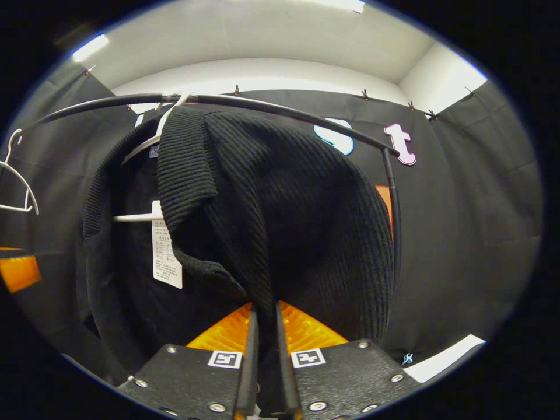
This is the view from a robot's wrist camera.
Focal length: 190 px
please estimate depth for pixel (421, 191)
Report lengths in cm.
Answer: 78.9 cm.
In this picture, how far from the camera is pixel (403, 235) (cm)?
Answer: 75.7 cm.
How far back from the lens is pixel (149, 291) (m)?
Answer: 0.167 m.
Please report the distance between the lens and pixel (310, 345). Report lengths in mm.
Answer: 72 mm.
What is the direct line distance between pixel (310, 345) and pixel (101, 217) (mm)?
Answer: 246 mm.
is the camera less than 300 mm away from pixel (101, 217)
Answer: Yes.
